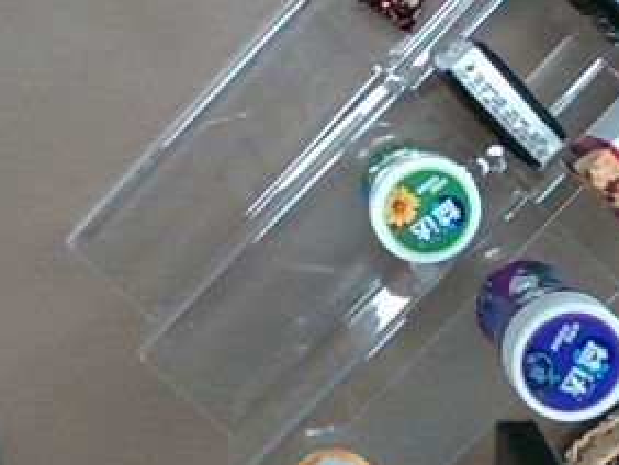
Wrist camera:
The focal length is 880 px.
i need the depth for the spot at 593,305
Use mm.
373 millimeters
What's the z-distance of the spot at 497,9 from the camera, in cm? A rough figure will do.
54 centimeters
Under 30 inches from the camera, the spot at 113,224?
Yes
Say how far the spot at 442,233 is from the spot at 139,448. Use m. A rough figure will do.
0.31 meters
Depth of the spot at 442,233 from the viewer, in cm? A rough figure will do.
40 centimeters
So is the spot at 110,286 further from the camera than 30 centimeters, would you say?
Yes
